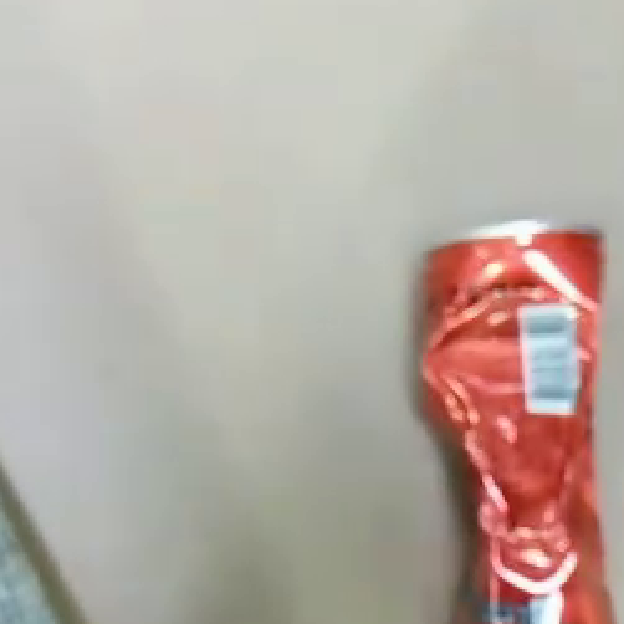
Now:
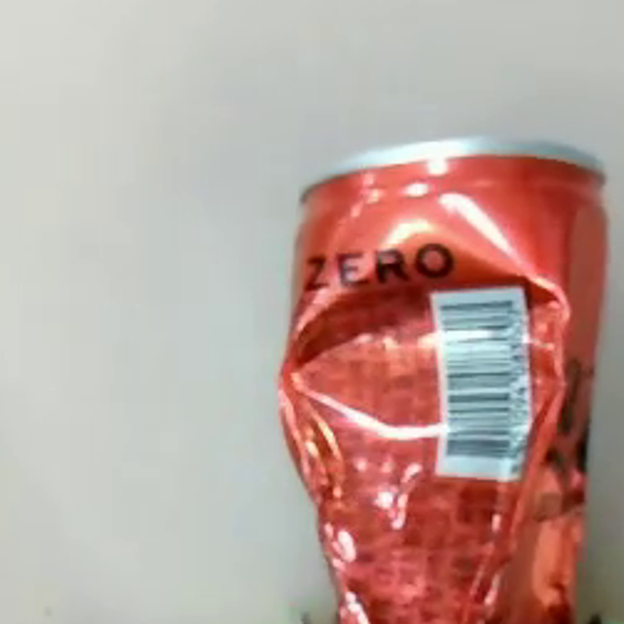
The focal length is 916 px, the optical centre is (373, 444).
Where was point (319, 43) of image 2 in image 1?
[427, 130]
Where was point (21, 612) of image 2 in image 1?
[171, 488]
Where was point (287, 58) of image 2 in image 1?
[405, 135]
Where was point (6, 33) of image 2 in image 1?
[204, 65]
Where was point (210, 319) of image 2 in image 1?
[338, 299]
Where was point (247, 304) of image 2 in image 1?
[364, 294]
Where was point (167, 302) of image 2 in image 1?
[310, 283]
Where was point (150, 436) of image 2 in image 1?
[288, 372]
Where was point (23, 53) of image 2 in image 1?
[217, 84]
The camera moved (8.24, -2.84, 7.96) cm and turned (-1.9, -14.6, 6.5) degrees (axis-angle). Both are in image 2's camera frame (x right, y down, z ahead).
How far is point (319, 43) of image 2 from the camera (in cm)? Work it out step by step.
In image 1: (427, 130)
Lens distortion: too large to triangulate
Estimated depth ≈ 17.3 cm
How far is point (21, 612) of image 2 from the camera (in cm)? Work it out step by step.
In image 1: (171, 488)
Lens distortion: too large to triangulate
Estimated depth ≈ 17.7 cm
